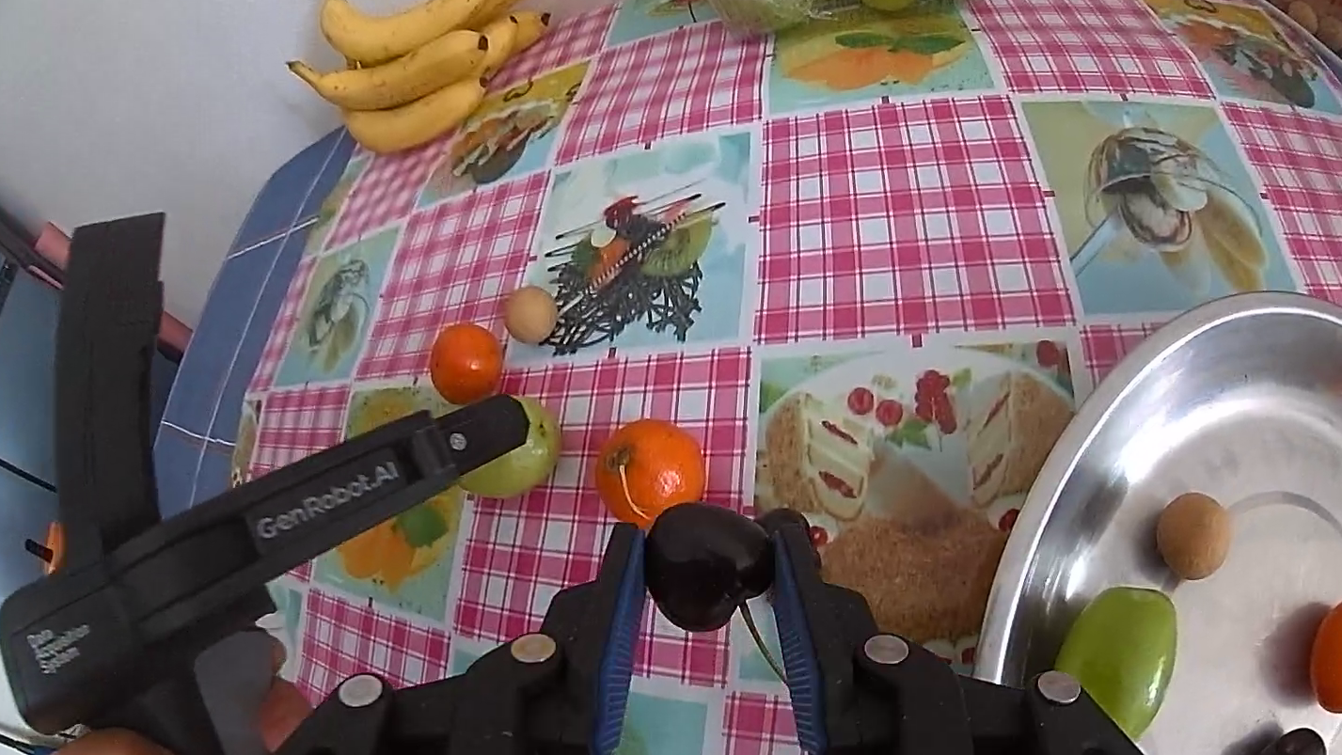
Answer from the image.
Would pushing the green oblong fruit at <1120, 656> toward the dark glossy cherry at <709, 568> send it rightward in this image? No.
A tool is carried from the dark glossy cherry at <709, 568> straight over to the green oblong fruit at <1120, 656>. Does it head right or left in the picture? Right.
